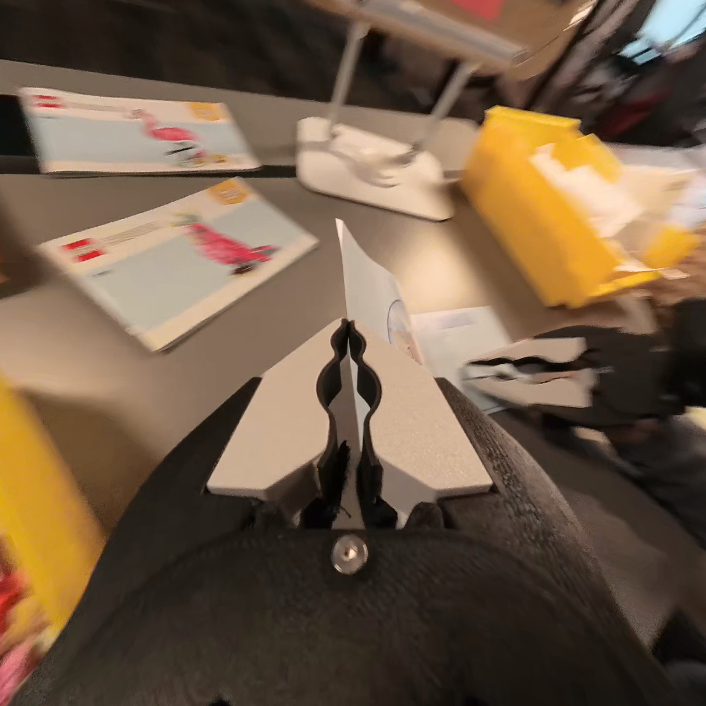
From the camera's point of view, is pixel (271, 284) or pixel (396, 236) farther away? Tell me briefly.
Of pixel (396, 236) and pixel (271, 284), the more remote from the camera is pixel (396, 236).
Depth reading at the yellow bin near (554, 214)? Tell me briefly.
The depth of the yellow bin near (554, 214) is 378 millimeters.
Could you estimate how far pixel (42, 375) is from the camera? Tell me briefly.
From the lens, pixel (42, 375) is about 204 millimeters away.
How far away does pixel (295, 379) sit from the point where this was shot? Tell me briefly.
The camera is separated from pixel (295, 379) by 95 millimeters.
Find which of pixel (336, 526) and pixel (60, 483) lies farther from the camera. Tell me briefly.
Of pixel (336, 526) and pixel (60, 483), the more distant from the viewpoint is pixel (336, 526).
